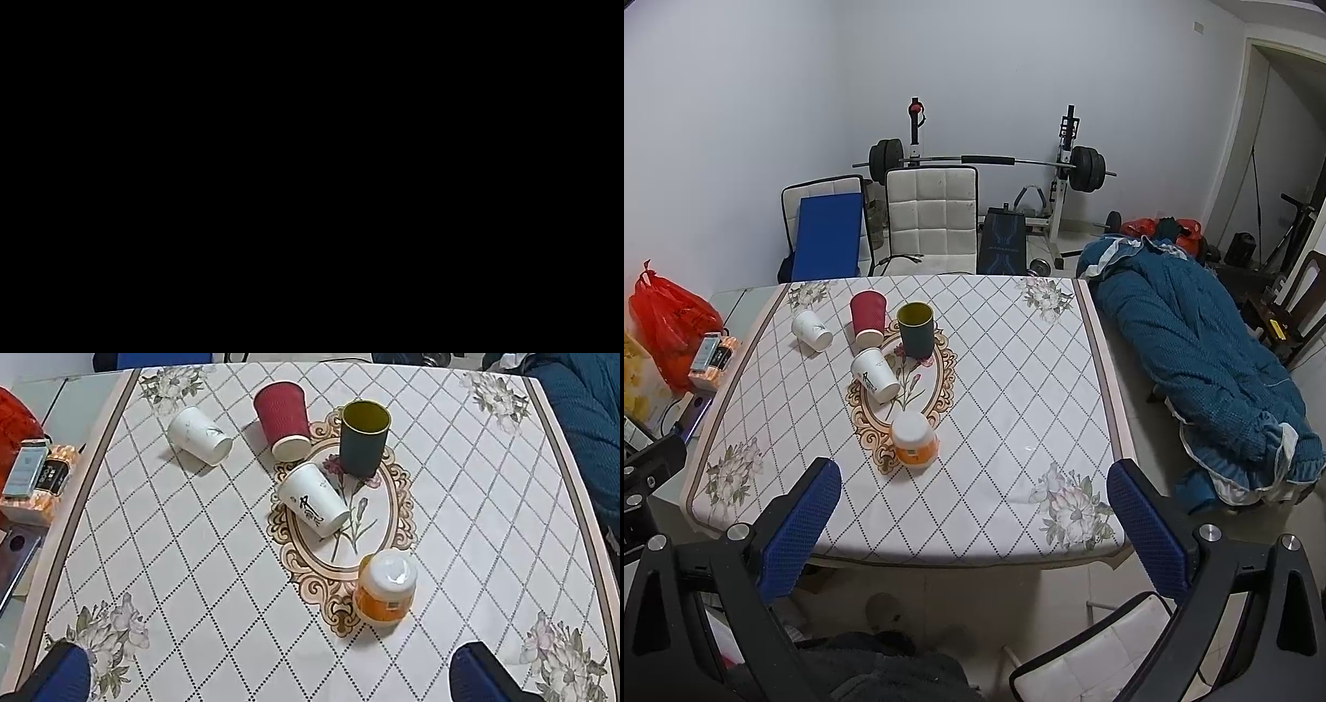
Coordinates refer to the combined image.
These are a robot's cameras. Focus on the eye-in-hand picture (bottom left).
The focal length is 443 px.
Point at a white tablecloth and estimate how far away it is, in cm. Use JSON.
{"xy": [192, 574], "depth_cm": 60.4}
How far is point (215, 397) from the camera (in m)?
0.811
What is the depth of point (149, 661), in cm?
53.3
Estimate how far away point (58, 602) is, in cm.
58.6
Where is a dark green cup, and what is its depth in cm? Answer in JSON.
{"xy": [364, 439], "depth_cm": 61.0}
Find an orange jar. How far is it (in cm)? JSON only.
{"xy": [384, 588], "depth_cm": 48.5}
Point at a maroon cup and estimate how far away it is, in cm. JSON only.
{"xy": [281, 419], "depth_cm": 67.7}
